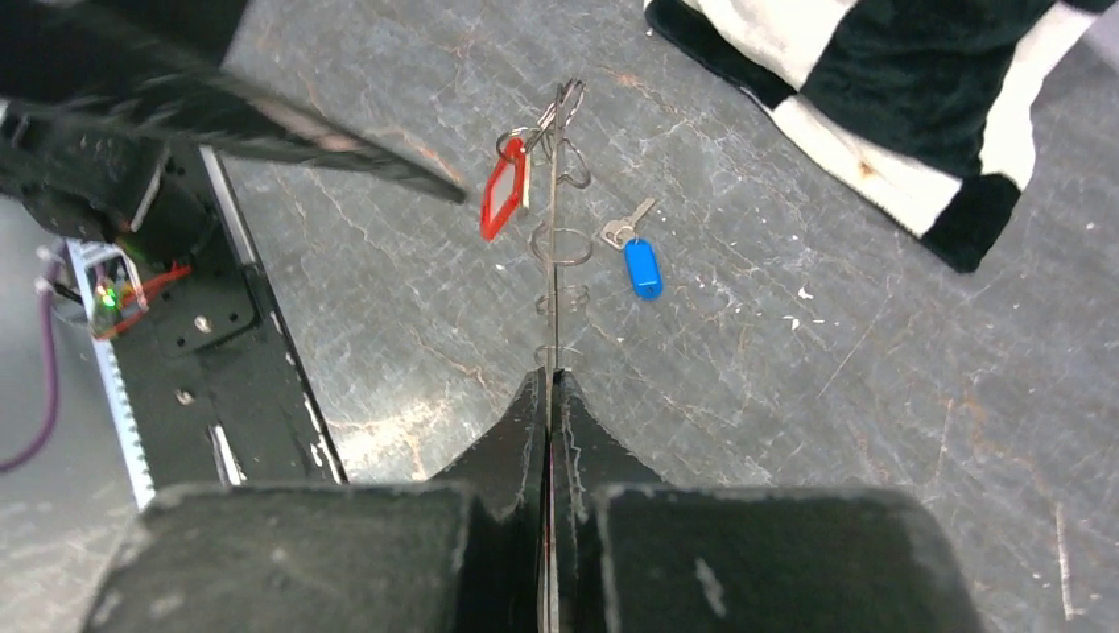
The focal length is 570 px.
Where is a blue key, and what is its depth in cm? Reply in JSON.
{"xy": [647, 282], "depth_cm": 41.9}
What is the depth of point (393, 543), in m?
0.03
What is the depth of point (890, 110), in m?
0.41
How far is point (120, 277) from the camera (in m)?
0.43
